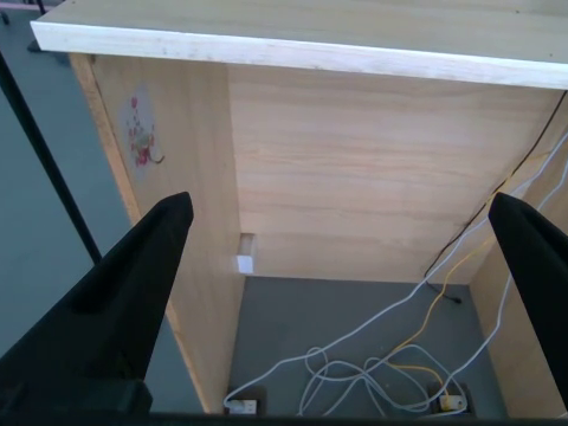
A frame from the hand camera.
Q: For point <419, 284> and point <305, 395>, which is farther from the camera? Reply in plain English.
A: Comparing point <419, 284> with point <305, 395>, the object at greater depth is point <419, 284>.
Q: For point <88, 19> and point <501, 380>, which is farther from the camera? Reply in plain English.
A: Comparing point <88, 19> with point <501, 380>, the object at greater depth is point <501, 380>.
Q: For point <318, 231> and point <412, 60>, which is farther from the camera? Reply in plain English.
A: Comparing point <318, 231> with point <412, 60>, the object at greater depth is point <318, 231>.
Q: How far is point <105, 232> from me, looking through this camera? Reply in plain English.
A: The camera is separated from point <105, 232> by 1.314 meters.
